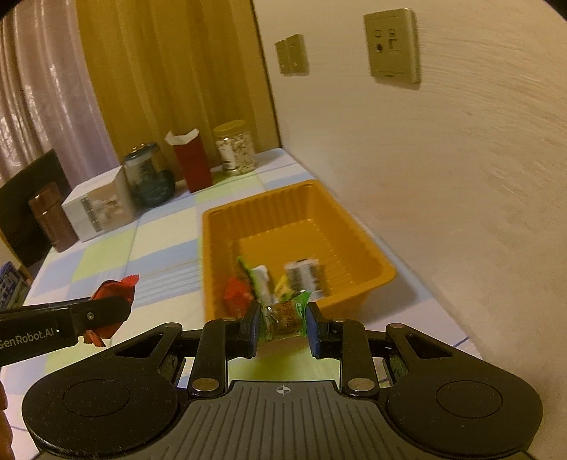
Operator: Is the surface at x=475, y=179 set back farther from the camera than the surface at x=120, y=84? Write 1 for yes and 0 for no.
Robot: 0
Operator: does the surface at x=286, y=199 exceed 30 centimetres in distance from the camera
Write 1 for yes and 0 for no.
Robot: 1
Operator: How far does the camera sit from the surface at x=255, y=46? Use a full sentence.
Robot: Relative to the camera, the surface at x=255, y=46 sits at a depth of 61.8 centimetres.
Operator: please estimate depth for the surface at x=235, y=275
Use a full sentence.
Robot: In camera coordinates, the surface at x=235, y=275 has a depth of 40.9 centimetres.
